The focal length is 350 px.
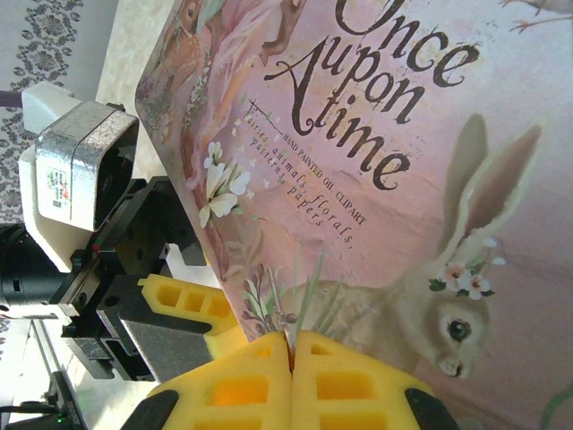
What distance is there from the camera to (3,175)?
587 mm

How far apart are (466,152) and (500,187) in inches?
0.45

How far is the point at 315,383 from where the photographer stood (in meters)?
0.068

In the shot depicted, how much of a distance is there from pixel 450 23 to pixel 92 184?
0.129 meters

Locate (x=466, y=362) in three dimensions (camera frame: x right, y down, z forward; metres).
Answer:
(0.036, 0.029, 0.071)

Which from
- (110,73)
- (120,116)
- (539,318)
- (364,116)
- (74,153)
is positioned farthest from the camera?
(110,73)

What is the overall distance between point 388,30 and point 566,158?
0.058 meters

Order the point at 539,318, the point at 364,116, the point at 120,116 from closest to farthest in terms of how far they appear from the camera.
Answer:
the point at 539,318
the point at 364,116
the point at 120,116

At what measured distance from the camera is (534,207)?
2.64 inches

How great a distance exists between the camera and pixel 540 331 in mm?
63

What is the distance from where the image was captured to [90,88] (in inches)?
25.10

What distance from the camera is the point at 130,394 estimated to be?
350 millimetres

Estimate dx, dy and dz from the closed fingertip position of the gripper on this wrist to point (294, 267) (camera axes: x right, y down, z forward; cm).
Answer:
(0.2, -2.0, 1.6)

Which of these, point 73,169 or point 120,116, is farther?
point 120,116

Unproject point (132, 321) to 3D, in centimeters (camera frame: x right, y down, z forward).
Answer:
(-6.3, 4.2, 14.2)

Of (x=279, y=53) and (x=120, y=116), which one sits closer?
(x=279, y=53)

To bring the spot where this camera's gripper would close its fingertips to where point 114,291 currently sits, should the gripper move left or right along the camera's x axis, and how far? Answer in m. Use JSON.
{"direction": "left", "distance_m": 0.077}

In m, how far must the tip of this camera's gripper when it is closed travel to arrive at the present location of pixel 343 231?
0.036

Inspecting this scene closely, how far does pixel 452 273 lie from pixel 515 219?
0.016 m

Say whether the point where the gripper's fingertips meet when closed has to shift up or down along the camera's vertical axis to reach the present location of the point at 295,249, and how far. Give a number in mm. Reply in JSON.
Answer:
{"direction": "up", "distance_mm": 26}

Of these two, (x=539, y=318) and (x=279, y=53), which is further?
(x=279, y=53)

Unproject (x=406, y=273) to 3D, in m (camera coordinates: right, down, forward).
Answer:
(0.029, 0.013, 0.084)

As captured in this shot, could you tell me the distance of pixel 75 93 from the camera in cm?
62.4

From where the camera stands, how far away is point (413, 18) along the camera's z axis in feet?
0.303

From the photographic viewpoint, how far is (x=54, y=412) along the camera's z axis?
1.457 feet

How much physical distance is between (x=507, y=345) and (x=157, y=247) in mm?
189

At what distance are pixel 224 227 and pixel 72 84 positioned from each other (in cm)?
64.5
